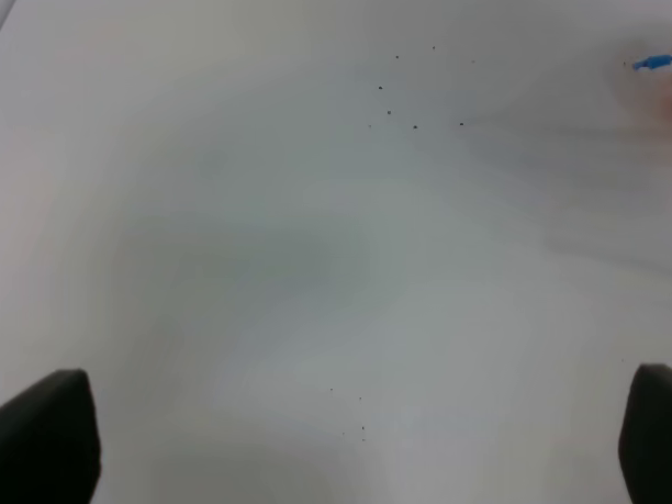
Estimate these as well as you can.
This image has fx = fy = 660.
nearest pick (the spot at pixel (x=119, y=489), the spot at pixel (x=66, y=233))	The spot at pixel (x=119, y=489).
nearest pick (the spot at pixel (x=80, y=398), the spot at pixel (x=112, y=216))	The spot at pixel (x=80, y=398).
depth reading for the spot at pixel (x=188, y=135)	47.3 cm.
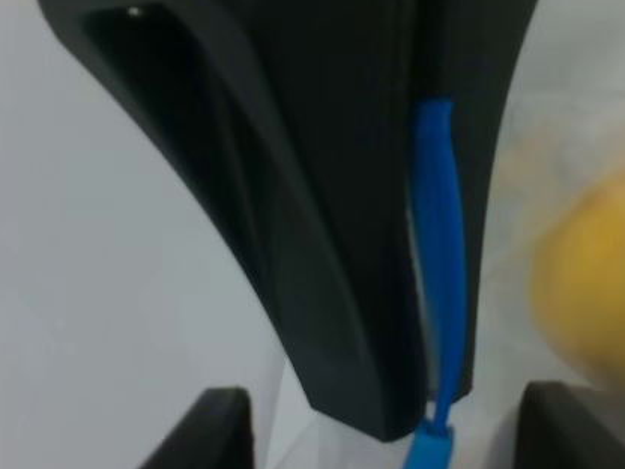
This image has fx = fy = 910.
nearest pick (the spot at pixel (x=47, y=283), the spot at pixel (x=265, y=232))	The spot at pixel (x=265, y=232).
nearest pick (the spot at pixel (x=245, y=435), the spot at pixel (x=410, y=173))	The spot at pixel (x=410, y=173).
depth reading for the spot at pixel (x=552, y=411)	10.9 cm.
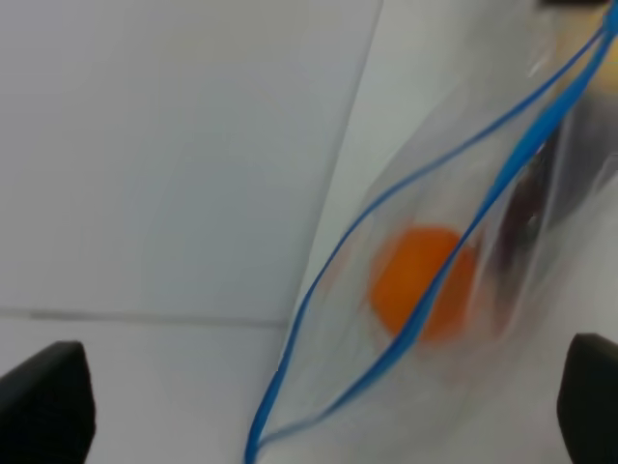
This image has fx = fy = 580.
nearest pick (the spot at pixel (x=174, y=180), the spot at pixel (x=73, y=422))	The spot at pixel (x=73, y=422).
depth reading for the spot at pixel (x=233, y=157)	46.4 cm.
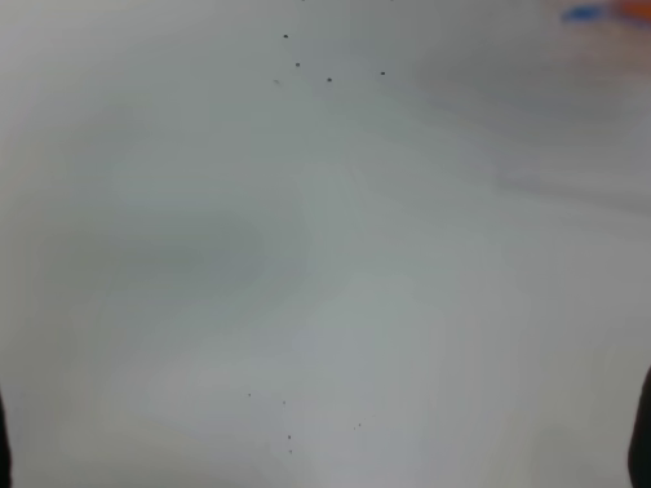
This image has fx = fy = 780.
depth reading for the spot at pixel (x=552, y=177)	46.1 cm.
